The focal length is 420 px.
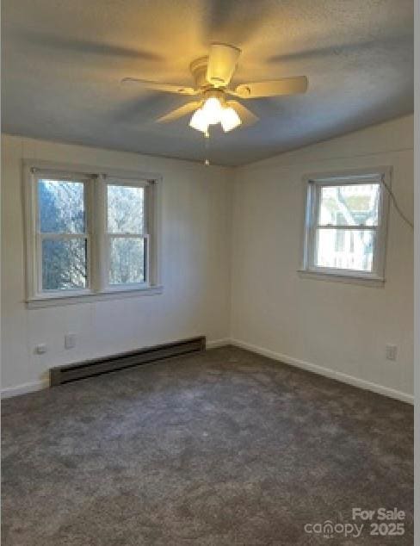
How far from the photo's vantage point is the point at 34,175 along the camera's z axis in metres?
3.62

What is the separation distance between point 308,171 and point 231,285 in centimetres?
171

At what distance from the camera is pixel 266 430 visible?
3078 mm

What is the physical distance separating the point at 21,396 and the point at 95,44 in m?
2.86

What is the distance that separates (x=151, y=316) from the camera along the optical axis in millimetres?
4543

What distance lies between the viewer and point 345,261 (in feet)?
13.4

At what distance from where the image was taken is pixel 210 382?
13.1 feet

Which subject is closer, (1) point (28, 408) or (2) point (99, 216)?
(1) point (28, 408)

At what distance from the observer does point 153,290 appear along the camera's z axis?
4.51 m

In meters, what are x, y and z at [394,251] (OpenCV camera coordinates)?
(1.60, -0.19, 3.62)

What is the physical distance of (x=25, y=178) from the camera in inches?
139

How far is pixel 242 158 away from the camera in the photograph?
462 cm

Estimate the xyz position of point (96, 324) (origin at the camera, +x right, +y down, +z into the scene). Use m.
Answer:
(-1.11, 0.50, 4.12)

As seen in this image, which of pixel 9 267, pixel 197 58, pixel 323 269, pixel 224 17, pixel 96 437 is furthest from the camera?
pixel 323 269

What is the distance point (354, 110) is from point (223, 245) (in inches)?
90.8

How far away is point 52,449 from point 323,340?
8.76ft

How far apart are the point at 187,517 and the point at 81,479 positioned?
702mm

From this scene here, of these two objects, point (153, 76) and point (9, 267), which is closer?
point (153, 76)

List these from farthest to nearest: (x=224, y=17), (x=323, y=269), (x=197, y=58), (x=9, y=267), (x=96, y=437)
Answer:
1. (x=323, y=269)
2. (x=9, y=267)
3. (x=96, y=437)
4. (x=197, y=58)
5. (x=224, y=17)

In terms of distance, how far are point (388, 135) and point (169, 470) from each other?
3162 mm

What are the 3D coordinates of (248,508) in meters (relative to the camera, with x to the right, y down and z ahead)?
(0.20, 1.25, 2.23)

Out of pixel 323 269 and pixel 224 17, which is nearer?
pixel 224 17

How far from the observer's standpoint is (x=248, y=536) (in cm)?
204
